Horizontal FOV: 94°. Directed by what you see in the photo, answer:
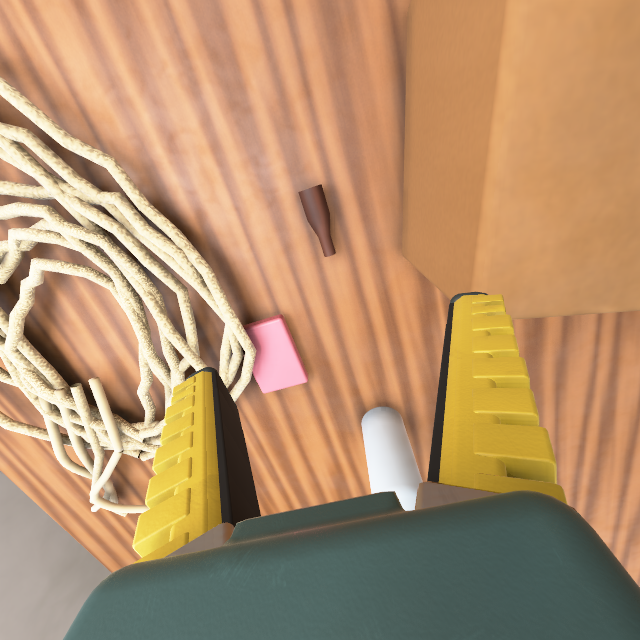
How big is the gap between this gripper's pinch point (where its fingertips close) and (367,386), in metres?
0.381

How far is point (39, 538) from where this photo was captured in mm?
1683

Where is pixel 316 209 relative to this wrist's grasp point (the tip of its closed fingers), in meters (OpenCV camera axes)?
(-0.011, -0.151, 0.221)

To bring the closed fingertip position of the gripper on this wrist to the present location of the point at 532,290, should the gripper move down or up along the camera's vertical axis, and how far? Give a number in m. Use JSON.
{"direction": "up", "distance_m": 0.038}

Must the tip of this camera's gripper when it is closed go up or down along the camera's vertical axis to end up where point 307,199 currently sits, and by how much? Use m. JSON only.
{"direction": "up", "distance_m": 0.162}

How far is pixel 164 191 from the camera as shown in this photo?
1.255 feet

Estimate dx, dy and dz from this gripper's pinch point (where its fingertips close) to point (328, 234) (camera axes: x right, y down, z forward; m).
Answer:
(0.004, -0.127, 0.241)

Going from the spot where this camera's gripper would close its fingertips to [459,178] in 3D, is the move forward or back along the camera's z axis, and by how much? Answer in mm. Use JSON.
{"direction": "forward", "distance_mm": 73}

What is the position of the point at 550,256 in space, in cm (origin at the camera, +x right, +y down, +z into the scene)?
(14.6, -4.0, 19.0)

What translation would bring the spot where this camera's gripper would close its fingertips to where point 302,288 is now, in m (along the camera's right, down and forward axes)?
(-0.032, -0.064, 0.293)

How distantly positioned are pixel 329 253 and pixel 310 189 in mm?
80

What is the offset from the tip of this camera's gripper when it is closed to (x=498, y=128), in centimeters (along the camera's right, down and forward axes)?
(9.2, -12.3, 2.5)

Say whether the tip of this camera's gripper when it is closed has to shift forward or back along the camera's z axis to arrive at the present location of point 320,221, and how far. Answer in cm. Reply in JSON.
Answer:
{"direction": "forward", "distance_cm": 22.8}

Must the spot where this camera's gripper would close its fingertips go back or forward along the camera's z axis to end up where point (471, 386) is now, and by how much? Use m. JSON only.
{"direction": "back", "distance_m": 0.063}

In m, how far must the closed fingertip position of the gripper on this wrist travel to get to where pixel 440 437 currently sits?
0.075

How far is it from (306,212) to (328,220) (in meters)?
0.029

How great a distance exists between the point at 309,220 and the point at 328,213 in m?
0.025

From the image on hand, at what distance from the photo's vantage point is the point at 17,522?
1.612 m

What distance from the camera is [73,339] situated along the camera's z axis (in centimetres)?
47.5

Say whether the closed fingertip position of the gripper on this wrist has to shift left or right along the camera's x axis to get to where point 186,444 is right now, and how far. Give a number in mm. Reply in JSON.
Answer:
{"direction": "left", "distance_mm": 47}
